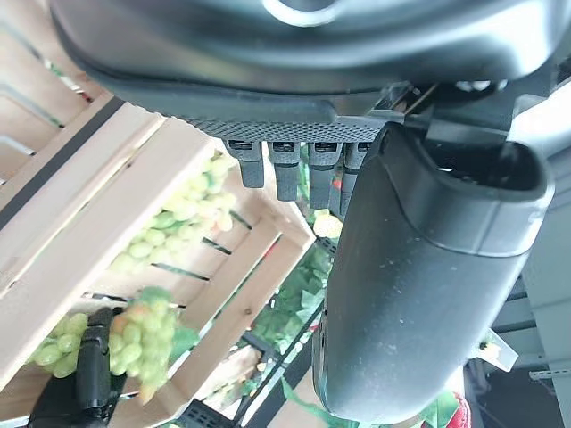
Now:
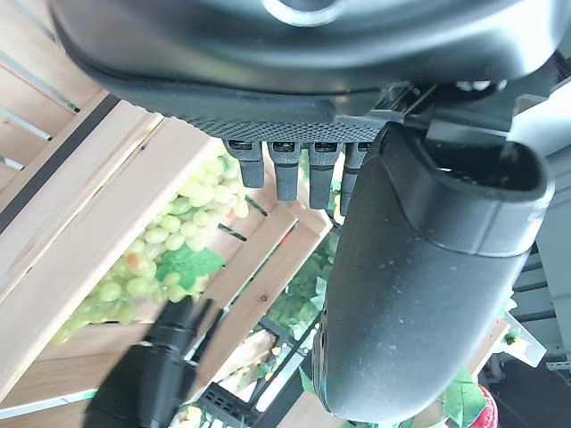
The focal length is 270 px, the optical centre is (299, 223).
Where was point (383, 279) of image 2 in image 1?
on the gripper
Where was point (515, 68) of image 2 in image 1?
on the gripper
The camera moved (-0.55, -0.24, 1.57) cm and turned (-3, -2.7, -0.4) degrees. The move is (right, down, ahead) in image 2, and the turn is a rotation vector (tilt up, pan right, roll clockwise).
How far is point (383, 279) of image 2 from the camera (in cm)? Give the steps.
In image 1: it moves with the camera, so can't triangulate
Depth by eye ≈ 6.9 cm
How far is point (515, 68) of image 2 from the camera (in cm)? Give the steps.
In image 1: it moves with the camera, so can't triangulate
Depth by eye ≈ 4.7 cm
